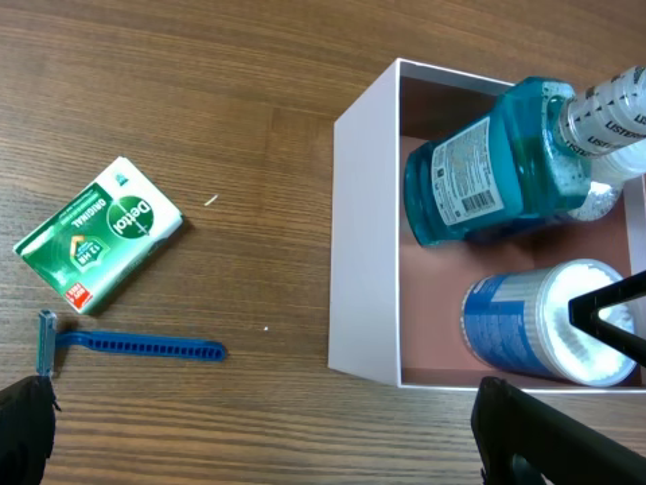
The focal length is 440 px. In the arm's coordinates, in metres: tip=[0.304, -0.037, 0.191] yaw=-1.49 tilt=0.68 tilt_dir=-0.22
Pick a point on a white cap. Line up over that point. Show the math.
White cap: at (622, 166)
Spot straight below the gripper: (189, 350)
Offset right in the image ≈ 0.219 m
Offset up in the image ≈ 0.104 m
Image right, in the arm's axes = (cos(yaw), sin(yaw)) = (cos(-1.49), sin(-1.49)) = (0.081, -0.997)
Image up, in the arm's axes = (-sin(yaw), cos(yaw)) = (0.997, 0.081)
Move = offset right × image right + offset up × image up = 0.219 × (0.081, -0.997) + 0.104 × (0.997, 0.081) = (0.121, -0.210) m
New position = tip + move = (0.304, -0.037) + (0.121, -0.210) = (0.425, -0.247) m
Distance to move = √(0.121² + (-0.210)²) = 0.242 m
Lined up already (within 0.02 m)? 0.242 ≥ 0.02, so no
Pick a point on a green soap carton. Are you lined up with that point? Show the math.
Green soap carton: at (120, 220)
Spot straight below the gripper: (189, 350)
Offset right in the image ≈ -0.047 m
Offset up in the image ≈ 0.078 m
Image right, in the arm's axes = (cos(yaw), sin(yaw)) = (cos(-1.49), sin(-1.49)) = (0.081, -0.997)
Image up, in the arm's axes = (-sin(yaw), cos(yaw)) = (0.997, 0.081)
Move = offset right × image right + offset up × image up = -0.047 × (0.081, -0.997) + 0.078 × (0.997, 0.081) = (0.074, 0.053) m
New position = tip + move = (0.304, -0.037) + (0.074, 0.053) = (0.378, 0.016) m
Distance to move = √(0.074² + 0.053²) = 0.091 m
Lined up (within 0.02 m)? 0.091 ≥ 0.02, so no
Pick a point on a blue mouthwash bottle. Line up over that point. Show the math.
Blue mouthwash bottle: at (499, 174)
Spot straight below the gripper: (189, 350)
Offset right in the image ≈ 0.165 m
Offset up in the image ≈ 0.103 m
Image right, in the arm's axes = (cos(yaw), sin(yaw)) = (cos(-1.49), sin(-1.49)) = (0.081, -0.997)
Image up, in the arm's axes = (-sin(yaw), cos(yaw)) = (0.997, 0.081)
Move = offset right × image right + offset up × image up = 0.165 × (0.081, -0.997) + 0.103 × (0.997, 0.081) = (0.116, -0.156) m
New position = tip + move = (0.304, -0.037) + (0.116, -0.156) = (0.420, -0.193) m
Distance to move = √(0.116² + (-0.156)²) = 0.194 m
Lined up already (within 0.02 m)? 0.194 ≥ 0.02, so no
